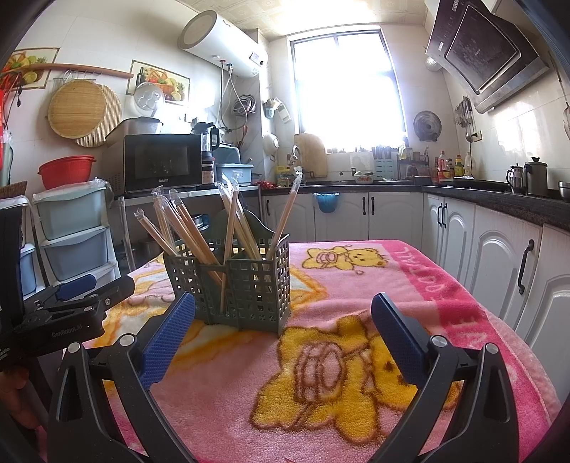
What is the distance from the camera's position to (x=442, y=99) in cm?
138.9

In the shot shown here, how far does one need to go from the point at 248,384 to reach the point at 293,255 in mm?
417

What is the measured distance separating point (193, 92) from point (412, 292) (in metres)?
1.929

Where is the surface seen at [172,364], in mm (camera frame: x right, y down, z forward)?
(-132, 156, 204)

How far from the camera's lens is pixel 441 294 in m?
0.291

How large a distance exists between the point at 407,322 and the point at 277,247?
0.187 meters

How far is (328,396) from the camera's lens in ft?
0.527

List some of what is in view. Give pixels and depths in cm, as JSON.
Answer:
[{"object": "blanket", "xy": [356, 356], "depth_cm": 21.1}, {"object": "holder", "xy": [249, 285], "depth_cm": 26.1}, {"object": "chopsticks", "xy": [229, 232], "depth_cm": 25.6}]

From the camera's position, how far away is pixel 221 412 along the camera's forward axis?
14.5cm

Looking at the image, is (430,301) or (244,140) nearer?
(430,301)

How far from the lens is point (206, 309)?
289mm

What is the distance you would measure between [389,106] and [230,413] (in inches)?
96.29

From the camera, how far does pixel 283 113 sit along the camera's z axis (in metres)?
2.060

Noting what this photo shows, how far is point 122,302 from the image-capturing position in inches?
13.27

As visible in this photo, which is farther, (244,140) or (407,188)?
(244,140)

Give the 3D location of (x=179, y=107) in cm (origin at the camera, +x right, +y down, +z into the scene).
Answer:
(-78.3, -95.9, 130.9)

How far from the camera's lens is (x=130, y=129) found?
721 millimetres

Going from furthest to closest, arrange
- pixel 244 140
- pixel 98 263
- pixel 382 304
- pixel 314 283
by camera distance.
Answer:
1. pixel 244 140
2. pixel 98 263
3. pixel 314 283
4. pixel 382 304
